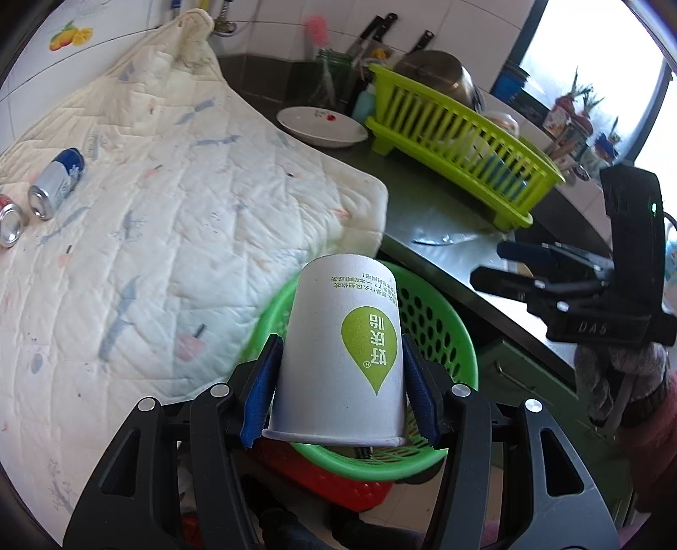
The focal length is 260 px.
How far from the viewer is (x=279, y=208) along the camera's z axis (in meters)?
0.301

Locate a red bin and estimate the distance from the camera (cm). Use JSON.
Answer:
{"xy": [339, 482], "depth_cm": 36.2}

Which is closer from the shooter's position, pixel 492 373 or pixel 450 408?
pixel 450 408

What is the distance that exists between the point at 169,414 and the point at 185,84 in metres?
0.554

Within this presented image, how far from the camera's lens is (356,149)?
0.484m

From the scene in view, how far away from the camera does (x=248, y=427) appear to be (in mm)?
67

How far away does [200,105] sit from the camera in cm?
36.9

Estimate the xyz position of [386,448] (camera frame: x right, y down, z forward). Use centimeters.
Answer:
(6.0, 22.8, 28.1)

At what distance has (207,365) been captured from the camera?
0.643 feet

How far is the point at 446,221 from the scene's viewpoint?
0.415 m

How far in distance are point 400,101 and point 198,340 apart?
0.483 meters

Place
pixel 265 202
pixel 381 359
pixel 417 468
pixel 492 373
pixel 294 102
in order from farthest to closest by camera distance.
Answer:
pixel 294 102 > pixel 492 373 > pixel 265 202 > pixel 417 468 > pixel 381 359

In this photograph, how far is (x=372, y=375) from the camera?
87mm

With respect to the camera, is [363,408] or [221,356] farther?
[221,356]

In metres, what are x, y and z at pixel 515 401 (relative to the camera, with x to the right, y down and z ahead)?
(0.374, 0.275, 0.419)

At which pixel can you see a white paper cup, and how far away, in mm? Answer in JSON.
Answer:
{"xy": [343, 360], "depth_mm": 90}

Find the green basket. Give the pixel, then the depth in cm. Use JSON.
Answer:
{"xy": [440, 305], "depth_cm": 34.3}

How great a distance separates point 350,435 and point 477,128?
47.9cm

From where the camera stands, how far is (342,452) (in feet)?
0.834

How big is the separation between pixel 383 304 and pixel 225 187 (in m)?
0.284
